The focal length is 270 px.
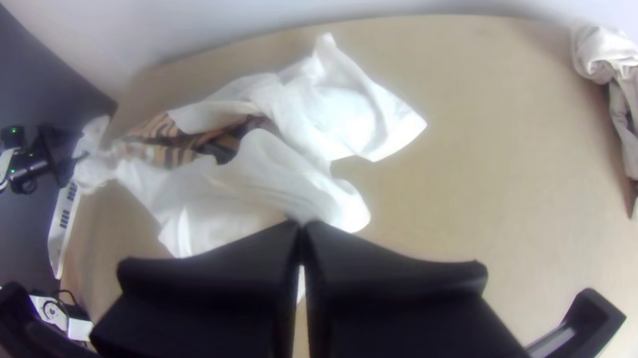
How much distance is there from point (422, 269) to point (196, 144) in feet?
1.105

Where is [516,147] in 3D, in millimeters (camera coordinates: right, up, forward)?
(196, 26, 207)

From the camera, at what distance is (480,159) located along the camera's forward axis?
0.220 m

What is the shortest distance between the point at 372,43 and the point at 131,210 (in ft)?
1.592

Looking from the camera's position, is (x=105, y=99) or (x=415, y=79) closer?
(x=415, y=79)

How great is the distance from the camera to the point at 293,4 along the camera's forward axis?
0.470 metres

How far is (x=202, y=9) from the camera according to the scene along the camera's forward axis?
0.511 meters

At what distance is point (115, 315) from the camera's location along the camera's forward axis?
0.031 m

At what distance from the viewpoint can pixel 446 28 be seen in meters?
0.286

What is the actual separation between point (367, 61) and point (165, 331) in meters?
0.344

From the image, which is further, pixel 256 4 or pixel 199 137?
pixel 256 4

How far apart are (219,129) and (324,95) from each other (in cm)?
14.4

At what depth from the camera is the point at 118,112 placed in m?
0.601

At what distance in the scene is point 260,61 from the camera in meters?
0.396

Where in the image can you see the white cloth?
[281,177]

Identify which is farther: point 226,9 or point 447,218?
point 226,9

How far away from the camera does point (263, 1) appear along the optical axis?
1.557ft

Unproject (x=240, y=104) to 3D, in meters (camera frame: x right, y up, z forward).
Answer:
(-0.092, 0.087, 0.291)
